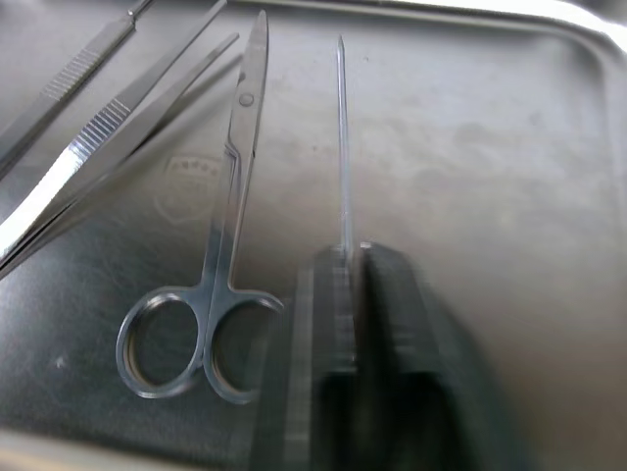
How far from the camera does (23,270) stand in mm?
107

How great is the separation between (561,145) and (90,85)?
0.565 ft

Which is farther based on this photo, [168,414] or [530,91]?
[530,91]

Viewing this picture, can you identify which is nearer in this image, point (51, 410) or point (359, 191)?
point (51, 410)

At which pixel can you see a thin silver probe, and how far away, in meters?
(343, 147), 0.125 meters

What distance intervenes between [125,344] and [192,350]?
0.057 feet

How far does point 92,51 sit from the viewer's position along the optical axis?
15.3cm

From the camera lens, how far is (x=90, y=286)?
0.341ft

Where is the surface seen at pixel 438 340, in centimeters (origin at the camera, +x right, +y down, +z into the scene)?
(2.1, 1.8, 6.5)

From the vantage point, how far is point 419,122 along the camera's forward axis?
132 millimetres

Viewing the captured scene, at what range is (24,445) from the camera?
0.086 meters

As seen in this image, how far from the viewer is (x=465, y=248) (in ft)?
0.363

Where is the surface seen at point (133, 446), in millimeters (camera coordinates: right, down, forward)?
(-40, 48, 85)

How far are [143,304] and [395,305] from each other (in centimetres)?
6.7

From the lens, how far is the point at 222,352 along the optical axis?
0.306 feet

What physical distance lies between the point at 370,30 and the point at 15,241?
0.476 feet

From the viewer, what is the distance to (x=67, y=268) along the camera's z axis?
4.21 inches
